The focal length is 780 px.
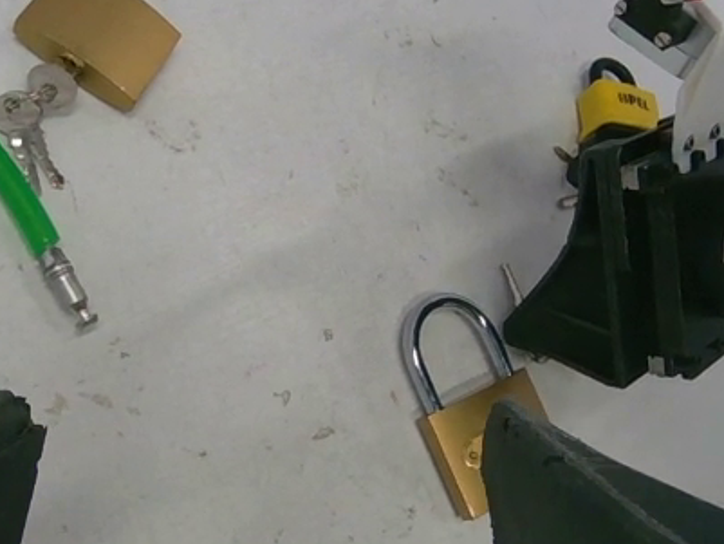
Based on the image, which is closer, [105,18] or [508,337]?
[105,18]

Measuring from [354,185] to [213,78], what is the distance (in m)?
0.084

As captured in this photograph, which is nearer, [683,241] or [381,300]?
[683,241]

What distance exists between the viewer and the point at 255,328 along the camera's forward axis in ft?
1.095

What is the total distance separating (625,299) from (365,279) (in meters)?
0.114

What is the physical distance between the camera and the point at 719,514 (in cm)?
9.4

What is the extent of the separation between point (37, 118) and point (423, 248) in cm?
19.1

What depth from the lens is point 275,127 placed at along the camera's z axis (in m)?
0.373

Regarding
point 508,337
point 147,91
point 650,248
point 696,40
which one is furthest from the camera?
point 508,337

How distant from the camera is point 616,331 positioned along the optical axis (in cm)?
33.1

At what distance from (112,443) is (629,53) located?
0.428 meters

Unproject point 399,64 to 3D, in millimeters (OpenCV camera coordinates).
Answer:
(19, -111, 430)

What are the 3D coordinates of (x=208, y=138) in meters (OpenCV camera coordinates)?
(-0.070, -0.060, 0.352)

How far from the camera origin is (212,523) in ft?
0.973

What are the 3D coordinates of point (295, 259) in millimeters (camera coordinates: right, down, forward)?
(-31, -5, 355)

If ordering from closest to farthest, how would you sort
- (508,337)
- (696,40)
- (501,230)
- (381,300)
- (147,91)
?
(696,40), (147,91), (381,300), (508,337), (501,230)

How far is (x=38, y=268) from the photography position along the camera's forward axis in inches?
11.48

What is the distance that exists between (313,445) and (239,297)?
0.071 metres

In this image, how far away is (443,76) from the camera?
1.459ft

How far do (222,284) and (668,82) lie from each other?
37.4 cm

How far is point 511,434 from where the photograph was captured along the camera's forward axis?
130 mm

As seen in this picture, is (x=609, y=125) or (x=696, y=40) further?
(x=609, y=125)

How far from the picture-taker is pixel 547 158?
468mm
